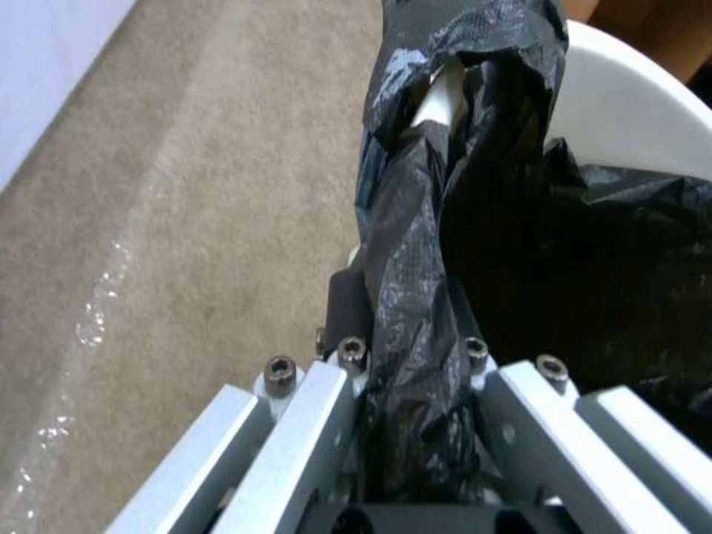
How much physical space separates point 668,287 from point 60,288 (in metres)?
0.603

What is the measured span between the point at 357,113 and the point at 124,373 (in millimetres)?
553

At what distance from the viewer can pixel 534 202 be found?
180 mm

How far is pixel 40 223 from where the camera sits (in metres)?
0.488

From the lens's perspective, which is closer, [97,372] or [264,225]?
[97,372]

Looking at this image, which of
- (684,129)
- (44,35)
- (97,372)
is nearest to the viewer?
(684,129)

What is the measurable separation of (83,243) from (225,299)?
0.198 meters

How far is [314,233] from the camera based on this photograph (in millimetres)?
603

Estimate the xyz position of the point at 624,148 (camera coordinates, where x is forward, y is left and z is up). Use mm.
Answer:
(179, -133, 43)

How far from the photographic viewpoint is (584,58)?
15.5 cm

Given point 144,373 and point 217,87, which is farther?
point 217,87

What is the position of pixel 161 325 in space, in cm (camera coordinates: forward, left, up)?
(47.3, 25.5, -6.0)

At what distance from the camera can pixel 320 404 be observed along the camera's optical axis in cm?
8.2

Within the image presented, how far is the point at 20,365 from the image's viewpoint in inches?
16.24

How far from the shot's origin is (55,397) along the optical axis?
408 millimetres

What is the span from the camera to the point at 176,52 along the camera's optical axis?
2.320ft

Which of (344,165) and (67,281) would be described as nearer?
(67,281)

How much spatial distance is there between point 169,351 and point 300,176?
308 mm

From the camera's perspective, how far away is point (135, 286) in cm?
48.6

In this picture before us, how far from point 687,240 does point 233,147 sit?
0.617 meters

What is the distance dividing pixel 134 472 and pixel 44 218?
0.300m

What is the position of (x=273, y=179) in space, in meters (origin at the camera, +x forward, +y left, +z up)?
(0.631, 0.143, 0.113)

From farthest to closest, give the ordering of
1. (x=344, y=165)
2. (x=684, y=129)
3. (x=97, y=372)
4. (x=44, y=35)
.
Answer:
(x=344, y=165), (x=44, y=35), (x=97, y=372), (x=684, y=129)
